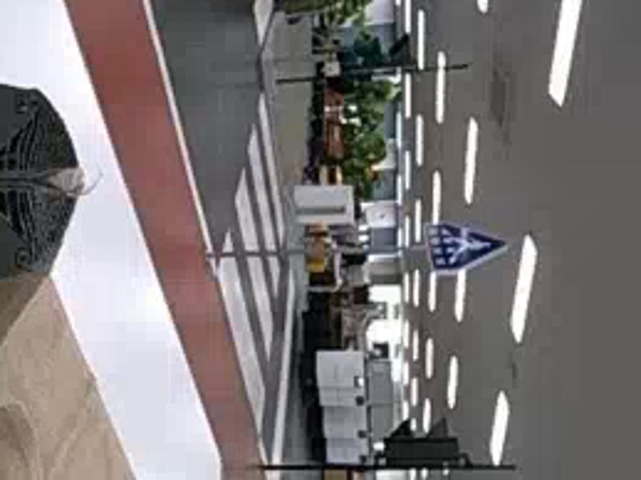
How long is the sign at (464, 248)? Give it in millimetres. My estimate is 470 millimetres.
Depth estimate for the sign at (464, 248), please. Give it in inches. I'd estimate 135.8 inches.
